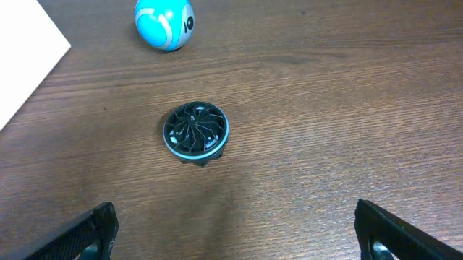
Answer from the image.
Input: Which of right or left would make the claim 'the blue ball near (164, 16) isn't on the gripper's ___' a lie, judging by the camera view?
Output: left
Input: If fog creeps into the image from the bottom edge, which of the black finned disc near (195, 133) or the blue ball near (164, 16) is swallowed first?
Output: the black finned disc
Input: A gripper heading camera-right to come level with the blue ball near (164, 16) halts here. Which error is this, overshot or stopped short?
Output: overshot
